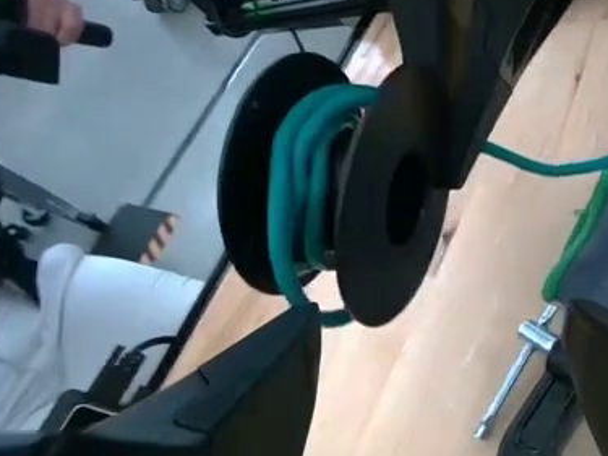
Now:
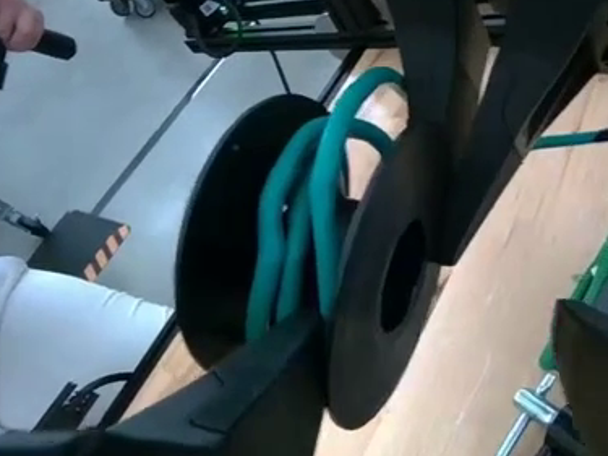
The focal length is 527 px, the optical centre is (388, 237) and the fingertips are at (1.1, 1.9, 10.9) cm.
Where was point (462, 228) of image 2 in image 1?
[462, 153]
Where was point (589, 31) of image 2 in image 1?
out of view
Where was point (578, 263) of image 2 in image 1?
[580, 198]
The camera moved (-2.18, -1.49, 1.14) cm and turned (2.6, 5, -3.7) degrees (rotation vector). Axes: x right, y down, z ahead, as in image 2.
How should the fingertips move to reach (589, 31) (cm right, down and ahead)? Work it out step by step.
Same point in image 1: out of view, so can't triangulate
Estimated depth ≈ 12.3 cm
Right of the camera = (x - centre x) * depth / focal length = (589 - 388) * 12.3 / 527 = 4.7 cm
Down from the camera = (y - centre y) * depth / focal length = (31 - 237) * 12.3 / 527 = -4.8 cm
From the fingertips = (right, down, depth) - fingertips = (4.7, -4.8, 12.3) - (1.1, 1.9, 10.9) = (3.6, -6.7, 1.4) cm
Between the fingers? no
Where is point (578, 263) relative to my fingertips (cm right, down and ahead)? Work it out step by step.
Same point in image 1: (580, 198)
Lens distortion: small
Corrected for the turn = (580, 198) rotated by (-2.6, -5, 3.7) degrees = (530, 233)
Parallax in x = 530 - 578 = -48 px
Pixels from centre = 530 - 388 = 142 px
Depth = (focal length * move right - pixels from centre * move ahead) / parallax = (527 * (-2.18) - 142 * 1.14) / (-48) = (-1148.86 - 161.88) / (-48) = -1310.74 / (-48) = 27.3 cm
Right of the camera = (x - centre x) * depth / focal length = (578 - 388) * 27.3 / 527 = 9.8 cm
Down from the camera = (y - centre y) * depth / focal length = (263 - 237) * 27.3 / 527 = 1.3 cm
From the fingertips = (right, down, depth) - fingertips = (9.8, 1.3, 27.3) - (1.1, 1.9, 10.9) = (8.7, -0.6, 16.4) cm
Between the fingers? no
